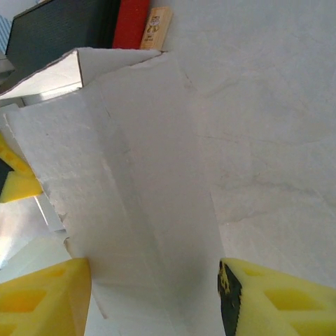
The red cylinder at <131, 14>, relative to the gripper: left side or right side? Left.
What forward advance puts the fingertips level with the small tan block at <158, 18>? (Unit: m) That'd be 0.349 meters.
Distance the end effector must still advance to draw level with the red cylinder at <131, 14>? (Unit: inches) About 14.1 inches.
